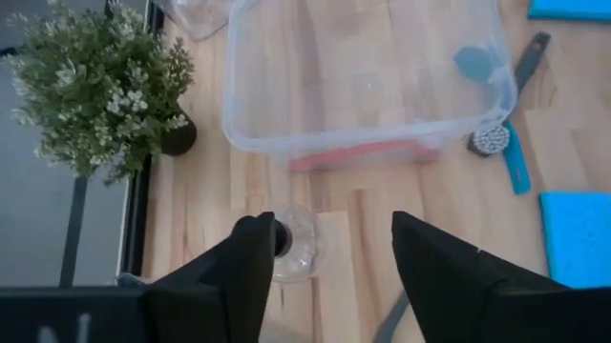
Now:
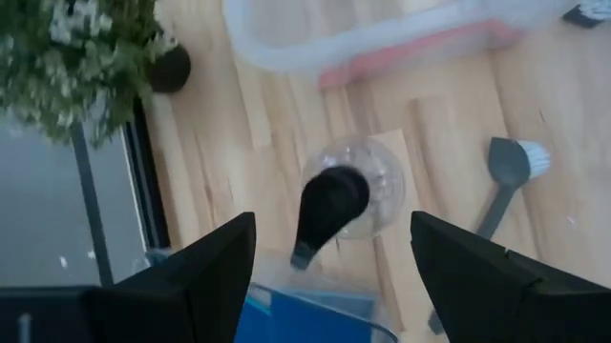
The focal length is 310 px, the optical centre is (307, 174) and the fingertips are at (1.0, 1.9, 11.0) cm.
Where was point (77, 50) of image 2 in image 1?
[119, 117]
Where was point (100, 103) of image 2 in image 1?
[121, 154]
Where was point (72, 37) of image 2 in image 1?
[119, 110]
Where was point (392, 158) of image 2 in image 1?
[336, 233]
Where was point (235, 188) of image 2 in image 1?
[207, 238]
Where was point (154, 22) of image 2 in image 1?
[175, 106]
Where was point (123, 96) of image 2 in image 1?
[139, 152]
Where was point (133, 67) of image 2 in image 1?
[152, 133]
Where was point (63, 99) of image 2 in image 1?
[98, 147]
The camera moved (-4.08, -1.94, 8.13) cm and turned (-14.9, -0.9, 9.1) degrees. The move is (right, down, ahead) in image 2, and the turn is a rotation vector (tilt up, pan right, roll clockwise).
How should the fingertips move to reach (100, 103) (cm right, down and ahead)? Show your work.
In image 1: (121, 154)
Lens distortion: small
With the camera's turn undone = (121, 154) rotated by (14.9, 0.9, -9.1) degrees = (113, 102)
Shift in x = 113 - 100 = 13 px
Pixels from centre = 113 - 307 = -194 px
Depth = (focal length * move right - pixels from centre * move ahead) / shift = (310 * (-4.08) - (-194) * 8.13) / 13 = (-1264.8 - (-1577.22)) / 13 = 312.42 / 13 = 24.0 cm
Right of the camera ~ -16.3 cm
Down from the camera ~ -5.6 cm
Offset = (right, down, depth) - fingertips = (-16.3, -5.6, 24.0) - (1.0, 1.9, 11.0) = (-17.3, -7.5, 13.0) cm
Would closing now pinch that exact spot? no
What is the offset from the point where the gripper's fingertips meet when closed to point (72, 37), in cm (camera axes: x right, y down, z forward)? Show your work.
In image 1: (119, 110)
Lens distortion: small
With the camera's turn undone = (119, 110) rotated by (14.9, 0.9, -9.1) degrees = (96, 55)
Shift in x = 96 - 72 = 24 px
Pixels from centre = 96 - 307 = -211 px
Depth = (focal length * move right - pixels from centre * move ahead) / shift = (310 * (-4.08) - (-211) * 8.13) / 24 = (-1264.8 - (-1715.43)) / 24 = 450.63 / 24 = 18.8 cm
Right of the camera ~ -14.5 cm
Down from the camera ~ -8.4 cm
Offset = (right, down, depth) - fingertips = (-14.5, -8.4, 18.8) - (1.0, 1.9, 11.0) = (-15.5, -10.3, 7.8) cm
Would closing now pinch that exact spot? no
